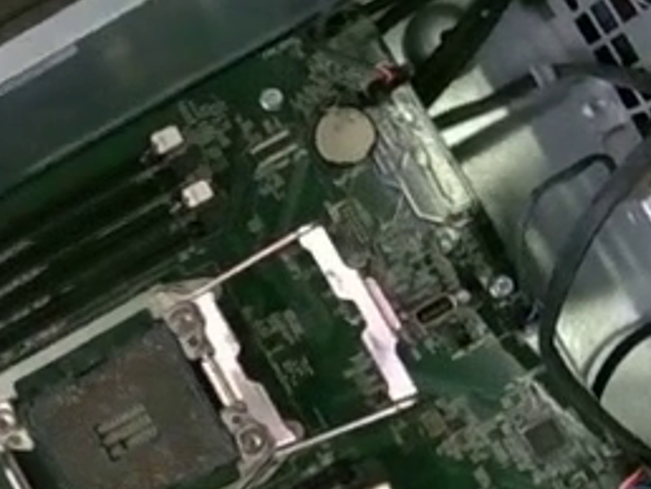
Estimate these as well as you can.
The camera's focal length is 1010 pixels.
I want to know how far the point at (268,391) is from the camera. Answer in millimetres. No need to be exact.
342 mm.
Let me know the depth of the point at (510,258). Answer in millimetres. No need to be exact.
363 mm.
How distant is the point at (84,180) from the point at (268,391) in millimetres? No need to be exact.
95 mm.
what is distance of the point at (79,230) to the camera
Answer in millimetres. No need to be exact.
333 mm.
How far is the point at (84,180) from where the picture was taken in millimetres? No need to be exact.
335 mm.
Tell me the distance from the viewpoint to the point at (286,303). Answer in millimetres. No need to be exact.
345 mm.
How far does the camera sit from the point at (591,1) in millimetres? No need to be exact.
359 mm.
